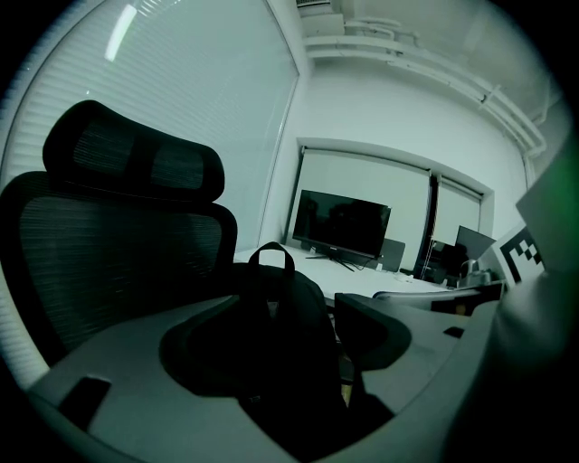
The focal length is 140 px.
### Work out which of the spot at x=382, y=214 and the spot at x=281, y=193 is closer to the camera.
spot at x=382, y=214

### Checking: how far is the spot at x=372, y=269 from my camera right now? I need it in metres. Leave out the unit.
0.934

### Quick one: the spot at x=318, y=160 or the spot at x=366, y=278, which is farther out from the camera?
spot at x=318, y=160

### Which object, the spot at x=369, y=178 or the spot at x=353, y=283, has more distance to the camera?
spot at x=369, y=178

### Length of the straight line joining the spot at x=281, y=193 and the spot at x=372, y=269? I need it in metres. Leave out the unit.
0.979

